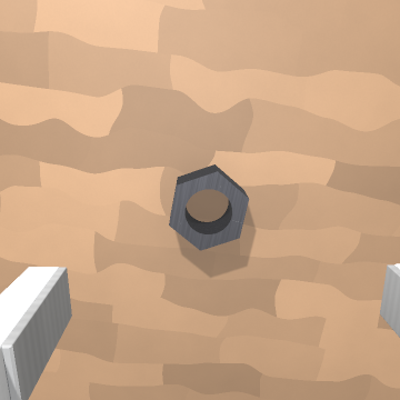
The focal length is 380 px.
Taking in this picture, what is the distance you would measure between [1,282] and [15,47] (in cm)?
13.6

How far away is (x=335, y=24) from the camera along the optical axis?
194 millimetres

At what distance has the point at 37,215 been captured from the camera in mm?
218

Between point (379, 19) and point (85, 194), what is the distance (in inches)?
7.15

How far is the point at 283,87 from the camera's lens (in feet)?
0.663

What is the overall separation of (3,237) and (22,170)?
0.141ft

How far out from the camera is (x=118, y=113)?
0.667ft

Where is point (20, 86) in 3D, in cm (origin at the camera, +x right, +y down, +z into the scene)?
(-9.5, -6.0, 19.8)

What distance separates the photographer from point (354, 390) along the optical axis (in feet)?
0.842

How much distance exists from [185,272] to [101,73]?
12.3 centimetres

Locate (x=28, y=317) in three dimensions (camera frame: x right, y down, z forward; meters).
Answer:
(-0.038, 0.026, 0.083)

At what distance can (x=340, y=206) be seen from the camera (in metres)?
0.221

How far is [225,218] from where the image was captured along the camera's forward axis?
211 mm

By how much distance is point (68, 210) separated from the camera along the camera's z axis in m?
0.217
